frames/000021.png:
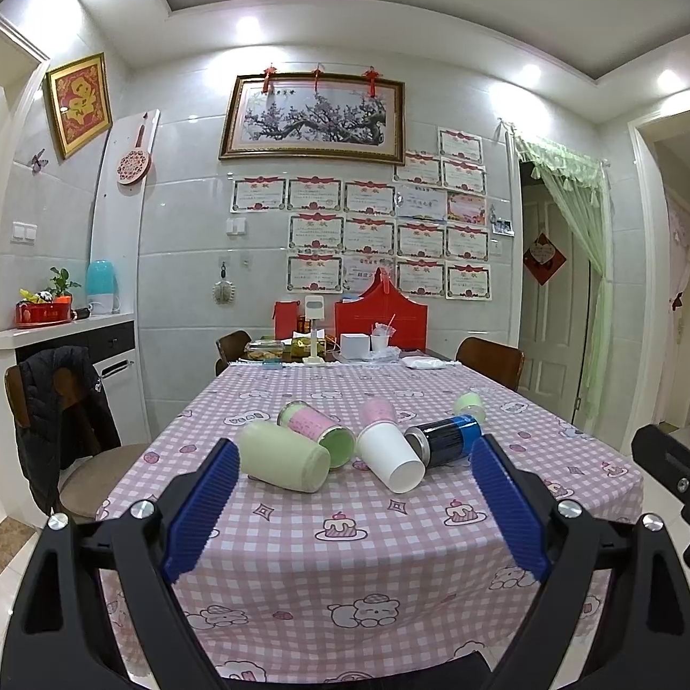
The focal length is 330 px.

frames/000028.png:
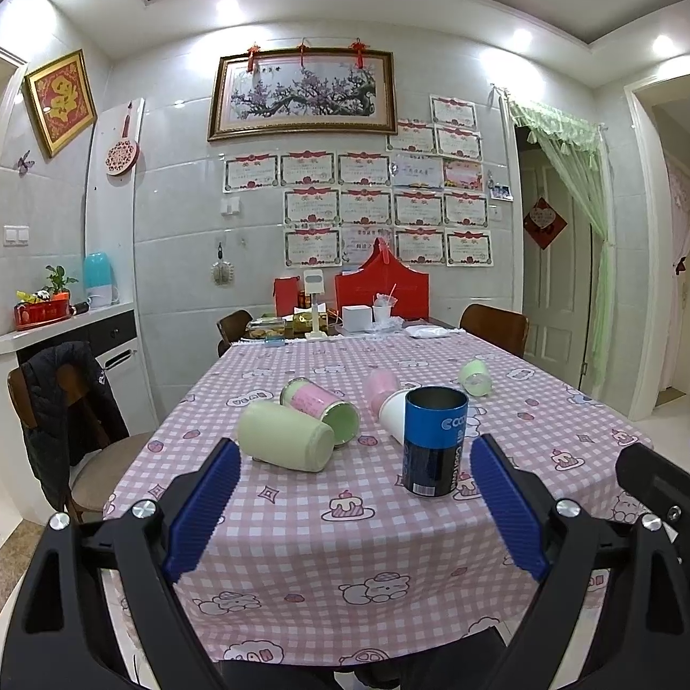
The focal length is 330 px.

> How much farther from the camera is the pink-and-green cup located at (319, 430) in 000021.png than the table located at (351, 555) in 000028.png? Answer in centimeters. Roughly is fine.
16 cm
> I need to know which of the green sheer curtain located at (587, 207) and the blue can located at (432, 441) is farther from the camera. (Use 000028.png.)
the green sheer curtain
